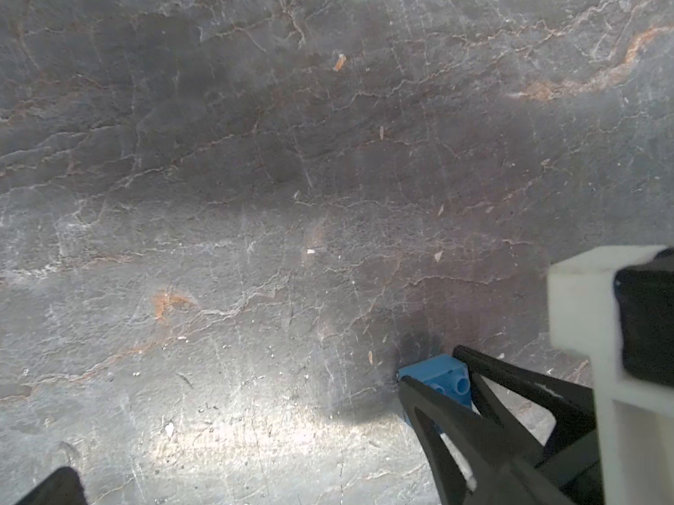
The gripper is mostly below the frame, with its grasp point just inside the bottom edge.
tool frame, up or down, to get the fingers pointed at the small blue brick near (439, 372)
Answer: down
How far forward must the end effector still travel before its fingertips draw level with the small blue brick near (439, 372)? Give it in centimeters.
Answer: 11.1 cm
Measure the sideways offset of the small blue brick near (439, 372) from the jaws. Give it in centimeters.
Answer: 8.4 cm right
